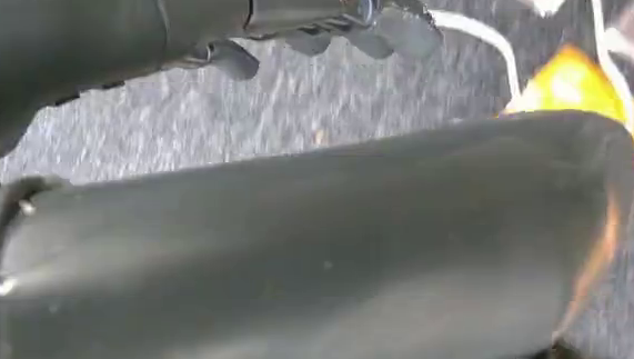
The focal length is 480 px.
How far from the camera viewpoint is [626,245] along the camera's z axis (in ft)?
1.280

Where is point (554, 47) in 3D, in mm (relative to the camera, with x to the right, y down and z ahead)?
(210, -117, 419)

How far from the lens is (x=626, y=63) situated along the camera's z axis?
395mm

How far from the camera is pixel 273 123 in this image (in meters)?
0.555

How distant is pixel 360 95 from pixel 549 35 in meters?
0.185

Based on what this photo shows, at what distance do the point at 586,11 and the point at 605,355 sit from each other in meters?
0.294

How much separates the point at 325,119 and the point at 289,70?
74 millimetres

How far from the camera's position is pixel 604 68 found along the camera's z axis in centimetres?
40.1

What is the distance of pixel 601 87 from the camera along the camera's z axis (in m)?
0.402

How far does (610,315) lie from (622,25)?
24.4 cm

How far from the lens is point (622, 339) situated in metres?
0.388

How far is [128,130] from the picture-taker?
0.655m

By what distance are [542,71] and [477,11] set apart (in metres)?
0.083

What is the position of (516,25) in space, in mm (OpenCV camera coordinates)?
(181, -140, 433)

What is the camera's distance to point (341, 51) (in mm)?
516

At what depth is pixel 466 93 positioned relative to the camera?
0.455m

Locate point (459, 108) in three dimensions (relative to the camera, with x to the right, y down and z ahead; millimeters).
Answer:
(136, -68, 457)
